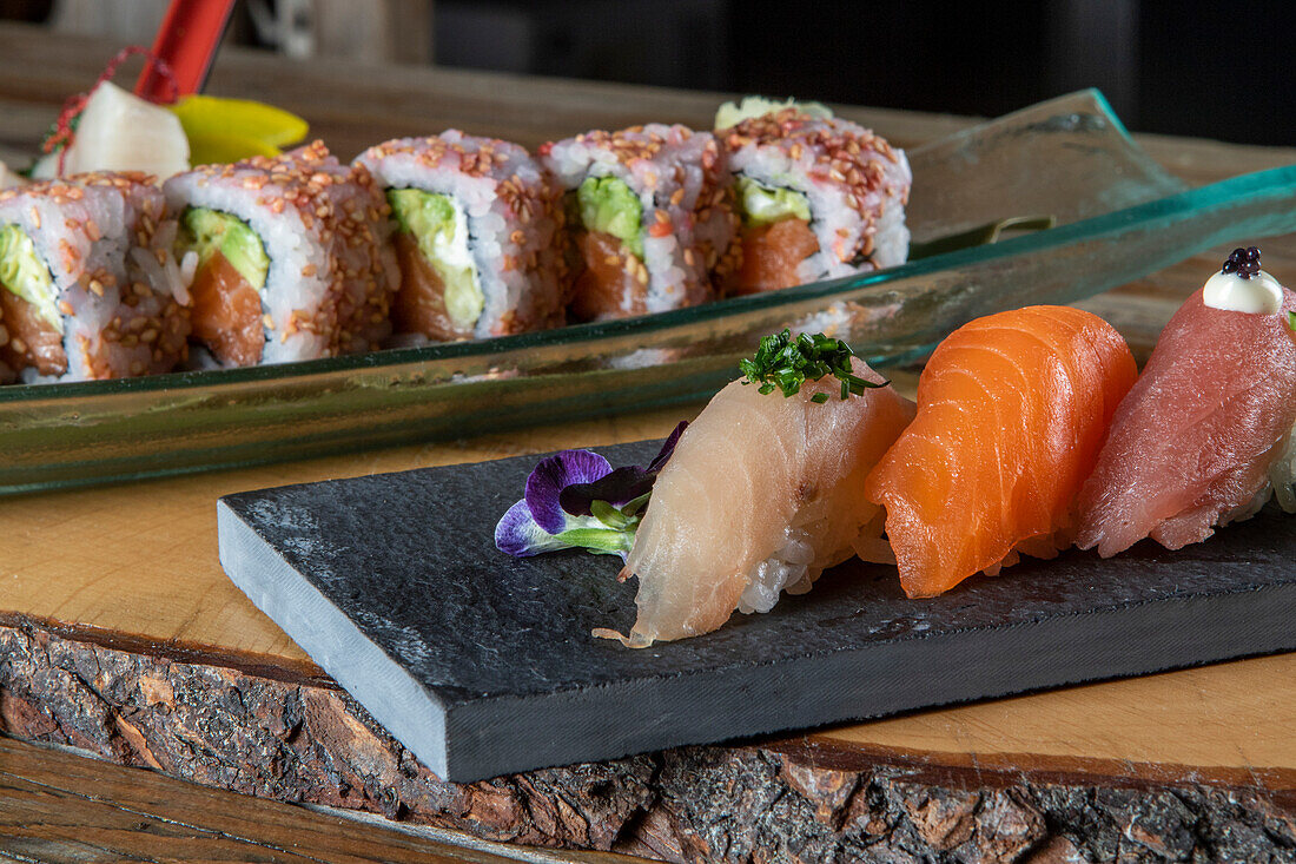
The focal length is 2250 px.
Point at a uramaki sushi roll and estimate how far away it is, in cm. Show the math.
Pixel: (285, 256)
Edges: (184, 172), (381, 338)
Span in pixels = √((381 - 184)² + (338 - 172)²) = 258 px
True span ≈ 4.7 cm
Depth = focal length · true span / span in pixels = 2250 · 4.7 / 258 = 41.0 cm
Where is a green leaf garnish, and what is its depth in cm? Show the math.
Pixel: (802, 364)
Edges: (739, 361), (890, 382)
Span in pixels = √((890 - 739)² + (382 - 361)²) = 152 px
True span ≈ 2.1 cm
Depth = focal length · true span / span in pixels = 2250 · 2.1 / 152 = 31.1 cm
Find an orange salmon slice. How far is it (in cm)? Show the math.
Pixel: (1000, 443)
Edges: (905, 589), (1089, 314)
Span in pixels = √((1089 - 905)² + (589 - 314)²) = 331 px
True span ≈ 4.7 cm
Depth = focal length · true span / span in pixels = 2250 · 4.7 / 331 = 31.9 cm
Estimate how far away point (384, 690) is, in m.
0.294
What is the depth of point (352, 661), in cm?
30.1
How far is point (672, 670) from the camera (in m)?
0.289
